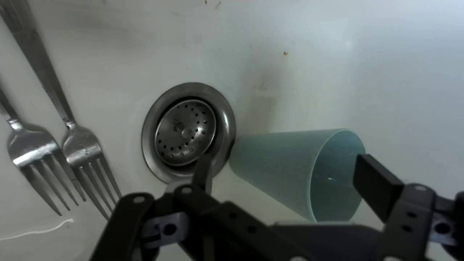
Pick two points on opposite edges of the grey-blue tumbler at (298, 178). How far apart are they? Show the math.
Real size ≈ 7.1 cm
Opposite edges: (296, 131), (300, 214)
Size in pixels = √((300 − 296)² + (214 − 131)²) = 83 px
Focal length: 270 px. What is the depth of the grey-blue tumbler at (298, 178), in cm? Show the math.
Distance from the camera = focal length × real size ÷ size in pixels = 270 × 7.1 ÷ 83 = 23.1 cm
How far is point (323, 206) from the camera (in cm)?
24.8
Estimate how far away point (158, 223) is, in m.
0.109
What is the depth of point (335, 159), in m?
0.254
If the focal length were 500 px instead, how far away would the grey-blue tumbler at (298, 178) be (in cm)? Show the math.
Distance from the camera = focal length × real size ÷ size in pixels = 500 × 7.1 ÷ 83 = 42.8 cm
